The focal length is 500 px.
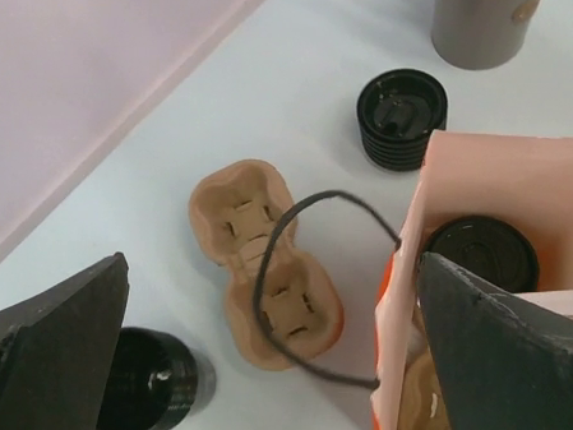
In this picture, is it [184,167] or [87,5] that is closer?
[87,5]

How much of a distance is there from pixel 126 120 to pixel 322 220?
1.006ft

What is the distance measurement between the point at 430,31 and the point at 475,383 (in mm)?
578

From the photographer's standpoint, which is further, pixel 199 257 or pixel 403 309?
pixel 199 257

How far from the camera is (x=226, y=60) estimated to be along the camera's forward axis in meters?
0.657

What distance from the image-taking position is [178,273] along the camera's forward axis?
576 mm

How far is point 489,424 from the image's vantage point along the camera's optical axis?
101mm

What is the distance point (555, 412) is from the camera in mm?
77

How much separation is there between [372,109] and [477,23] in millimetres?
137

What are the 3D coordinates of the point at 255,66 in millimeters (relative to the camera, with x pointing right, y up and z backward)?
(-40, 193, -644)

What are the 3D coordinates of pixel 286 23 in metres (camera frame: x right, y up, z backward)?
(0.000, 0.254, -0.656)

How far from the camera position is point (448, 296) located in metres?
0.123

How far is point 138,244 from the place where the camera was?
599mm

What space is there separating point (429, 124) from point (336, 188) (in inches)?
4.97

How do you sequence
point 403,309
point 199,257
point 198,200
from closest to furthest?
point 403,309 → point 198,200 → point 199,257

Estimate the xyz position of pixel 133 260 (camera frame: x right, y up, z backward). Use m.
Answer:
(-0.183, -0.055, -0.593)

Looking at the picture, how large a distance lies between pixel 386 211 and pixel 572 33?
0.979ft

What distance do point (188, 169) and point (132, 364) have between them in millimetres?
249

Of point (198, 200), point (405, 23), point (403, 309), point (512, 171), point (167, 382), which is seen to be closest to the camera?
point (512, 171)

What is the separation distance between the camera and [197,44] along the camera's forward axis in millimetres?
674

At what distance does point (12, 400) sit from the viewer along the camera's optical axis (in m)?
0.084

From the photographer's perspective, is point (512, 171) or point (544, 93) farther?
point (544, 93)

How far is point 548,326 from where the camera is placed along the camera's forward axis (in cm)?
9.1
